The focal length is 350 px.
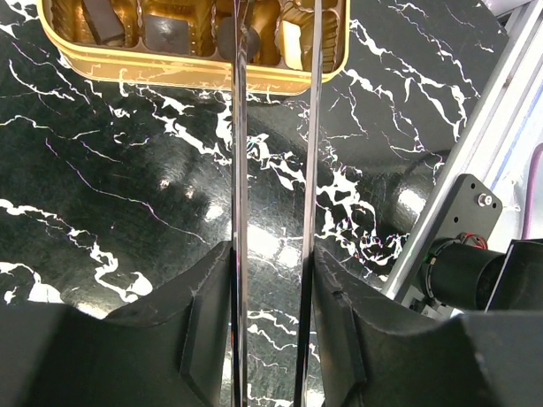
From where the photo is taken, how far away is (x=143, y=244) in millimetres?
254

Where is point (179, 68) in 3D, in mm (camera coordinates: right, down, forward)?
(-56, -82, 212)

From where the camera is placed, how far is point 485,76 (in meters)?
0.358

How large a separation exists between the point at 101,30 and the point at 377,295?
0.215 meters

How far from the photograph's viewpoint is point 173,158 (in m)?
0.257

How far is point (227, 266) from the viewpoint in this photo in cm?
12.0

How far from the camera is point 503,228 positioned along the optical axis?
0.381 metres

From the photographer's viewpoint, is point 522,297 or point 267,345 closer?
point 522,297

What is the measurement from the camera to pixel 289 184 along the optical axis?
29.1 cm

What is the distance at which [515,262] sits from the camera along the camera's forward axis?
0.811ft

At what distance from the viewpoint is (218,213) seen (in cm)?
27.2

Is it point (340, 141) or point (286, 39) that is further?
point (340, 141)

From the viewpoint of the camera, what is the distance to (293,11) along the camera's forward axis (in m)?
0.234

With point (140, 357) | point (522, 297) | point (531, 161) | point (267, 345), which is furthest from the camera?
point (531, 161)

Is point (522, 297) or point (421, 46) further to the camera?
point (421, 46)

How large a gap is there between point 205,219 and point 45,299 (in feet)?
0.397

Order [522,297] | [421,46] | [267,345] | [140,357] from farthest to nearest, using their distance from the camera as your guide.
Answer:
[421,46], [267,345], [522,297], [140,357]

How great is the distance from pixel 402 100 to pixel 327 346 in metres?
0.288

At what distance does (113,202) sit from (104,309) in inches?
3.06

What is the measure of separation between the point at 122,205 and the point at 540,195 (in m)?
0.448

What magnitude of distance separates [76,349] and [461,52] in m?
0.411

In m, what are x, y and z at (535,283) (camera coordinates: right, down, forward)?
(0.181, 0.055, 0.230)

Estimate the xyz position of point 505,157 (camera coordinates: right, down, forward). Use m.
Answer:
(0.260, -0.052, 0.376)
